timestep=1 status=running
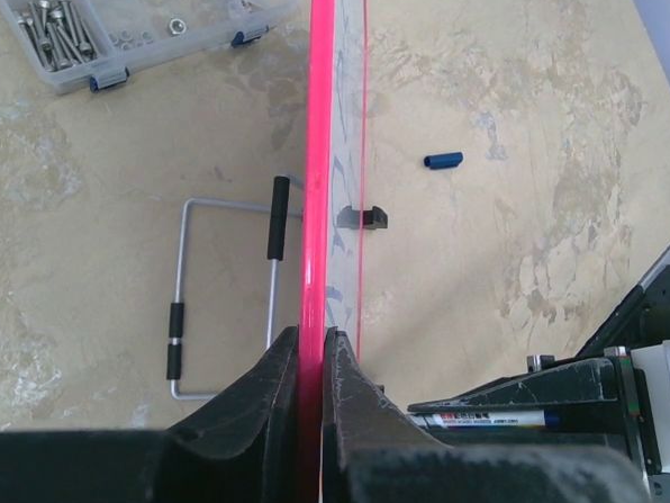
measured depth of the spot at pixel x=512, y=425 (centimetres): 27.4
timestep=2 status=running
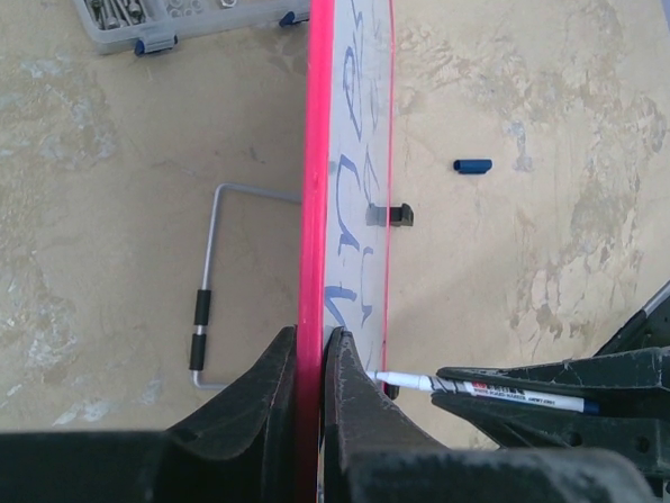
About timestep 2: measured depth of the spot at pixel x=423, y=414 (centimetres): 45.0
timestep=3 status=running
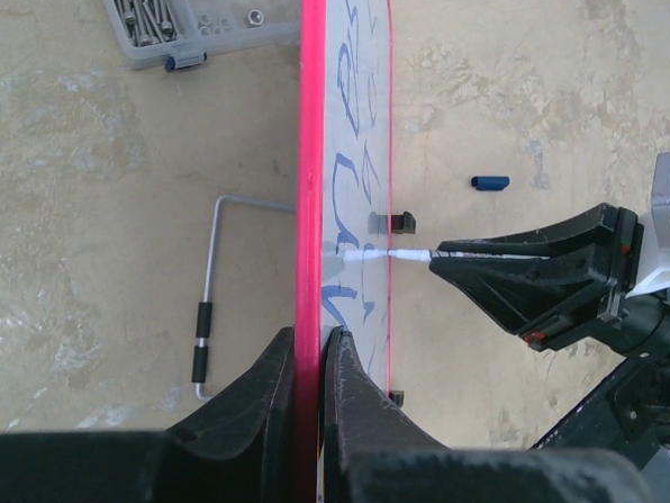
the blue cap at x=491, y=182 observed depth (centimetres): 47.6
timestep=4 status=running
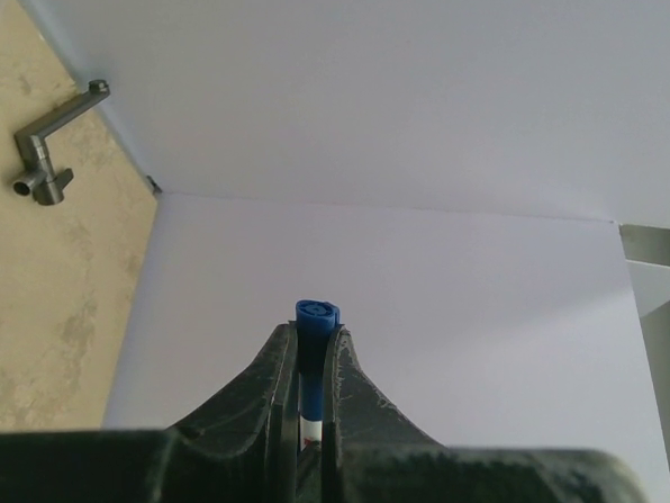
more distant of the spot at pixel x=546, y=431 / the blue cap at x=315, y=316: spot at pixel x=546, y=431
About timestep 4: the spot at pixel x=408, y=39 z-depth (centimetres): 58.5
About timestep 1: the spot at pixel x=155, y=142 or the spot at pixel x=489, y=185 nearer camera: spot at pixel x=155, y=142
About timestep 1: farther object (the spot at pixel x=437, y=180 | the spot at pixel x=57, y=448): spot at pixel x=437, y=180
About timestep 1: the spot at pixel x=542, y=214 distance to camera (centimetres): 54.1
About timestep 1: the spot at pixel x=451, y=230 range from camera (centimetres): 48.3
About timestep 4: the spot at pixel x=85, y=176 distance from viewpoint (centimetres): 69.6
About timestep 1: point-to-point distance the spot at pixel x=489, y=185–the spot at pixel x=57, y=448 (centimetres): 51.8
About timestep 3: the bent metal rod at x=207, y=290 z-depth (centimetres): 36.2
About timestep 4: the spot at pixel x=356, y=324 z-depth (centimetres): 87.2
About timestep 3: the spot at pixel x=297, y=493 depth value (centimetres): 10.1
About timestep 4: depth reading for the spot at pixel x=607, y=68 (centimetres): 59.6
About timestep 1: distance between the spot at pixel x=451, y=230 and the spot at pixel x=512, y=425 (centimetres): 24.3
